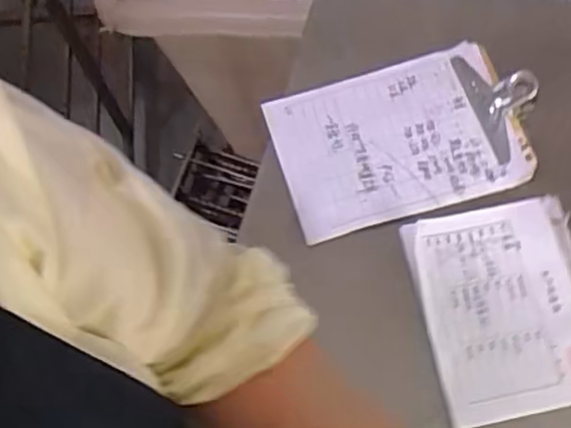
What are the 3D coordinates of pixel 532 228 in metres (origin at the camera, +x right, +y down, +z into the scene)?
(0.214, 0.013, 0.595)

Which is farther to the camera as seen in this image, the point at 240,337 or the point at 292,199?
the point at 292,199

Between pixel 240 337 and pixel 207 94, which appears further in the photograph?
pixel 207 94

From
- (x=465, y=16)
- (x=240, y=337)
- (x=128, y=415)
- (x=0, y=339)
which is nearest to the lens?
(x=0, y=339)

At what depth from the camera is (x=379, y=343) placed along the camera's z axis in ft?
1.877

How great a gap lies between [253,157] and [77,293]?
821 mm

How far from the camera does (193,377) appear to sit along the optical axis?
368 mm

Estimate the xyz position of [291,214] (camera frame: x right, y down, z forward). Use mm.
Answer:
(6, 1, 609)

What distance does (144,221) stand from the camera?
336 millimetres

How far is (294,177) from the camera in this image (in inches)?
24.29

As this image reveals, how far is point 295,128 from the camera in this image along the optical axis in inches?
25.24

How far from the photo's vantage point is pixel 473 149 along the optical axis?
0.621 meters

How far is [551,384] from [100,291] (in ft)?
1.288

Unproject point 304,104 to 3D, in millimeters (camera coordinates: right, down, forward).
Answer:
(18, -102, 647)

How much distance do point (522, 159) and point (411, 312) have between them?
0.174 metres

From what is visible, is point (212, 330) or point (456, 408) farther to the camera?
point (456, 408)

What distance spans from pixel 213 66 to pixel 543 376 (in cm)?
60.6

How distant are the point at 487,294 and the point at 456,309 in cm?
3.0

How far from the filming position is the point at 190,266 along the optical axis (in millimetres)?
352

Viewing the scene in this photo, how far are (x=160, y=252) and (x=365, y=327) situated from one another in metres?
0.281

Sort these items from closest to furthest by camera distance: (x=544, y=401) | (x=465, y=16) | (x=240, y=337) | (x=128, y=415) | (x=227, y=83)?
(x=128, y=415), (x=240, y=337), (x=544, y=401), (x=465, y=16), (x=227, y=83)

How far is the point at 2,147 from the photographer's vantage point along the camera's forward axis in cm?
26.0

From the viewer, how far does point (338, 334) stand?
576 millimetres
